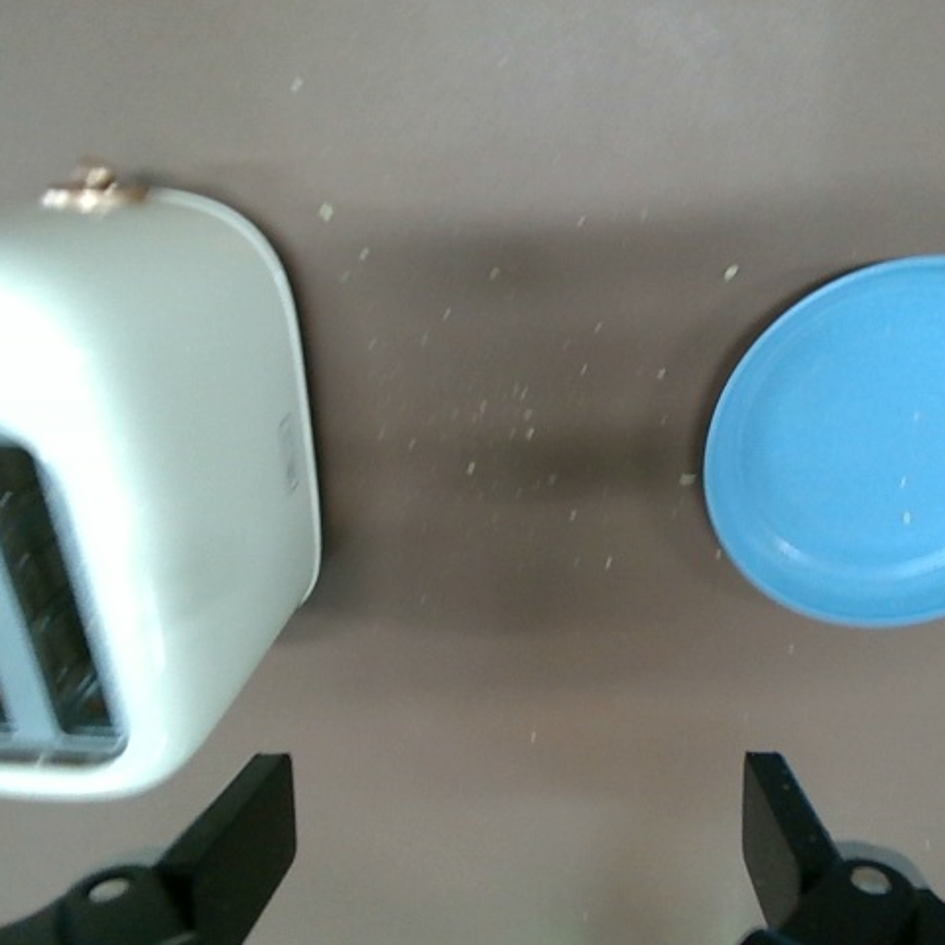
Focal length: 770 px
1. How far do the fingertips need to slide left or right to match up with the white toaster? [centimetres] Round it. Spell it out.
Left by fourteen centimetres.
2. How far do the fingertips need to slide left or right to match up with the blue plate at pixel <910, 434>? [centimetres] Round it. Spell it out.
Right by nineteen centimetres.
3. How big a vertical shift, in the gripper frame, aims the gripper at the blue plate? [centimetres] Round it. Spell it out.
Up by seven centimetres.
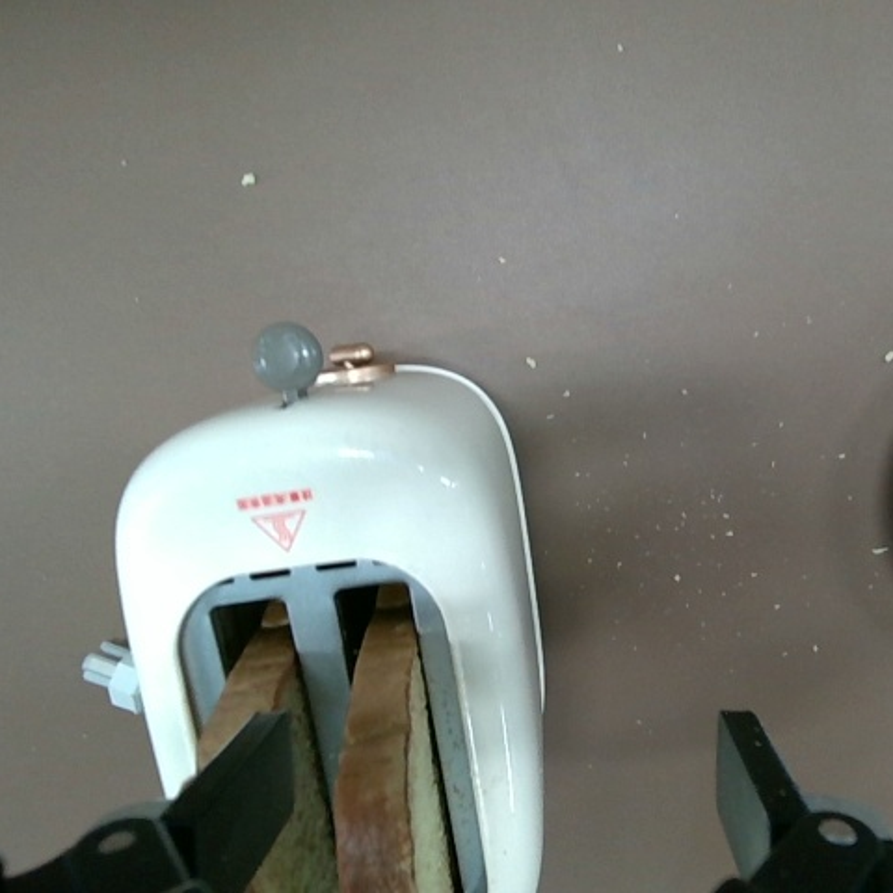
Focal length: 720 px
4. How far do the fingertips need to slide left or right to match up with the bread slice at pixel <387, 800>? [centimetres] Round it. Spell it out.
Left by three centimetres.
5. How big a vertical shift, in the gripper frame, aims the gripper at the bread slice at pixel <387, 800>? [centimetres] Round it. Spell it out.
Down by three centimetres.
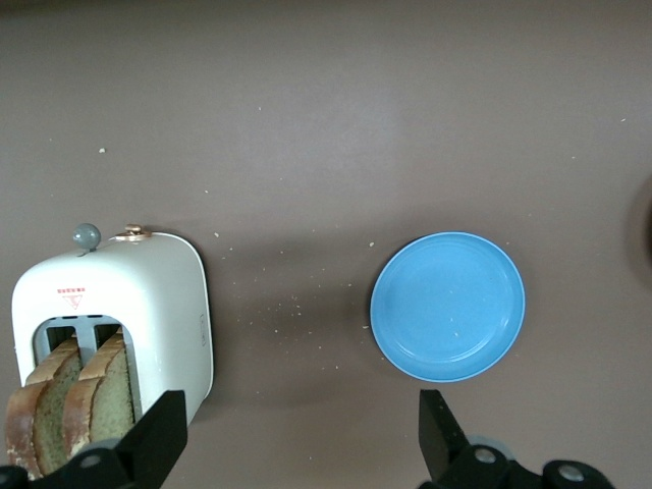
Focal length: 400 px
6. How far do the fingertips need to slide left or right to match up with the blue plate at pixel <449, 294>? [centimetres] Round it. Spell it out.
Right by seventeen centimetres.
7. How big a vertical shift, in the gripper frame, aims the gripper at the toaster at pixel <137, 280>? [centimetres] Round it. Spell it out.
Up by two centimetres.
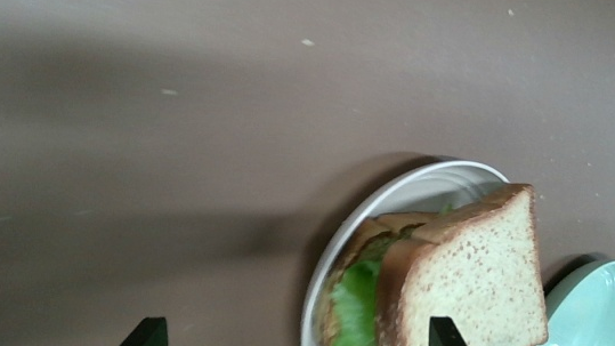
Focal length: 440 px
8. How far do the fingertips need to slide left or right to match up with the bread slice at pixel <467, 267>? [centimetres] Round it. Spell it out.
Right by nine centimetres.
